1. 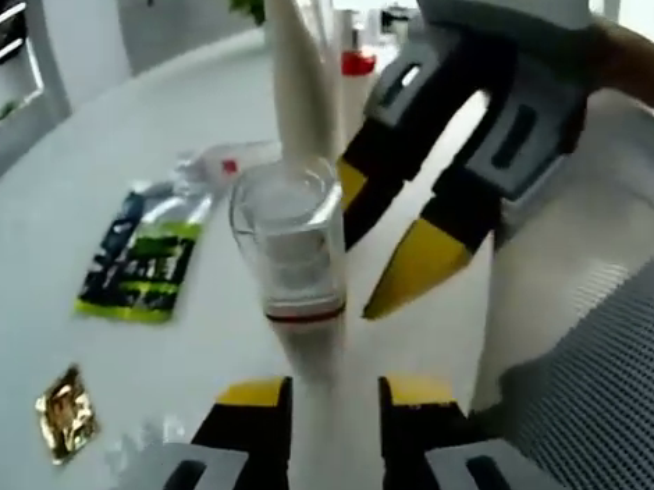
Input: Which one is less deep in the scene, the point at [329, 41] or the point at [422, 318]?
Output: Closer: the point at [329, 41]
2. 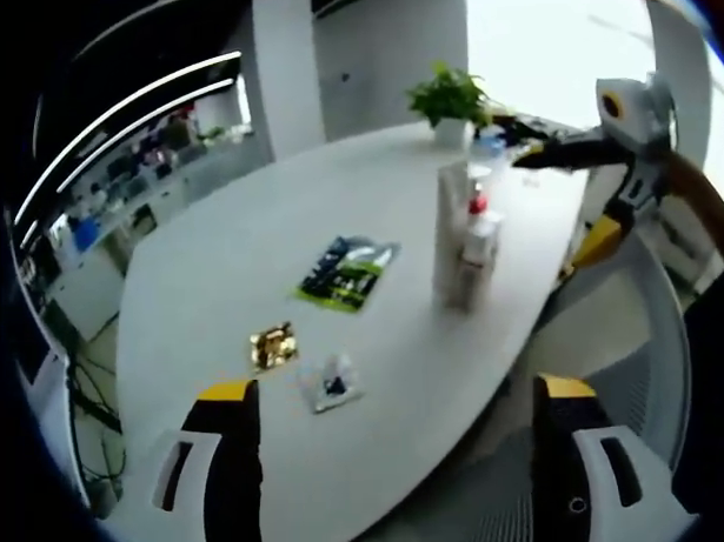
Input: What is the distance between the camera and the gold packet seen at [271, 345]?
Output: Depth: 0.309 m.
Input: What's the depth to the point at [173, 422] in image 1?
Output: About 0.133 m from the camera.
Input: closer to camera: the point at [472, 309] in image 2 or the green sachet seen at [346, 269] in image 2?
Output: The point at [472, 309] in image 2, I think.
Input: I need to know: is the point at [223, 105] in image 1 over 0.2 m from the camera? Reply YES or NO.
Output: YES.
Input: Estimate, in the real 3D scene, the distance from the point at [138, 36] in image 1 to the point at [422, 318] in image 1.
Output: It's about 3.289 m.
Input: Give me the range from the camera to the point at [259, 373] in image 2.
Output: Depth: 0.278 m.
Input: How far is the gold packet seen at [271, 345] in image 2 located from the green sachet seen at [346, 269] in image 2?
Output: It comes to 0.164 m.
